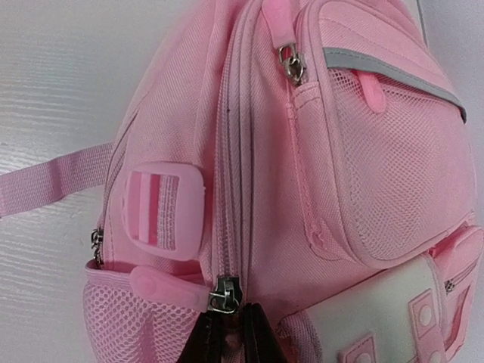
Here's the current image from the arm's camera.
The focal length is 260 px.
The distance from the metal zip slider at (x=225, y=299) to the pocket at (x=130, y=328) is four centimetres.
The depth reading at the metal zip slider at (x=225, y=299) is eight centimetres.
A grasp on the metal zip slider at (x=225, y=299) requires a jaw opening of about one centimetre.
